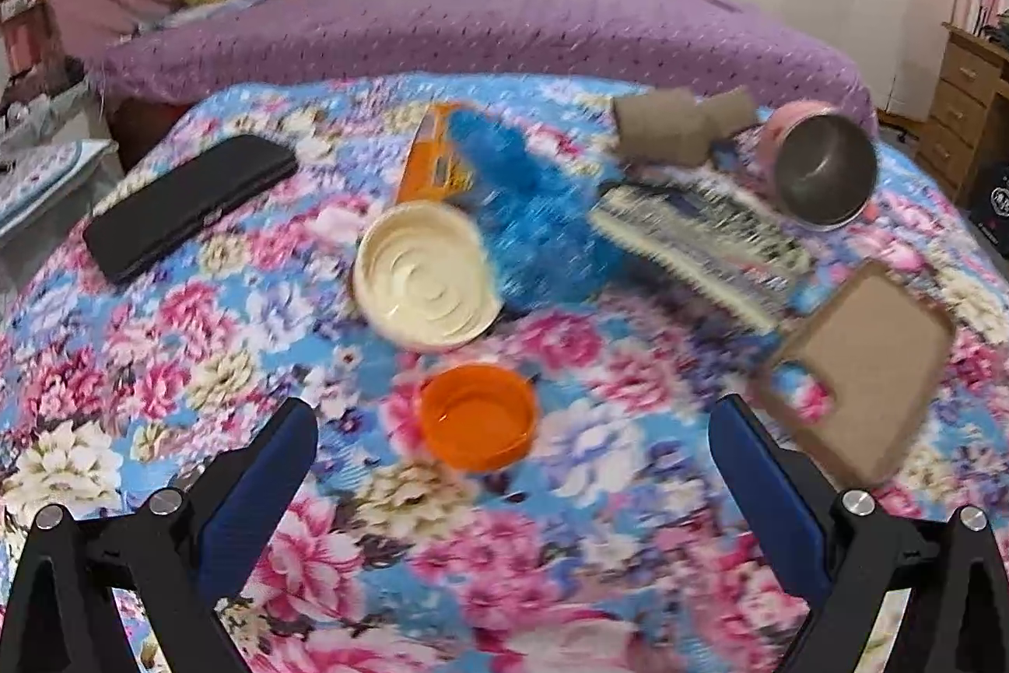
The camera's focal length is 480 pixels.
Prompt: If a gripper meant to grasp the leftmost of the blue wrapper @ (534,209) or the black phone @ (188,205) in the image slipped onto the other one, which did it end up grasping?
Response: the blue wrapper

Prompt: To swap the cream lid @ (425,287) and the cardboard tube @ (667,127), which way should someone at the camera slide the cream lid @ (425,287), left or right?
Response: right

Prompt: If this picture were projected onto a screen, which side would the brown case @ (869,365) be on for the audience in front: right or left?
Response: right

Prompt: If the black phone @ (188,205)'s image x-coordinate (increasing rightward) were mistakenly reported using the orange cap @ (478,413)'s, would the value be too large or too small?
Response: too large

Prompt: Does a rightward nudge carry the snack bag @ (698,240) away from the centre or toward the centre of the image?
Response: away from the centre

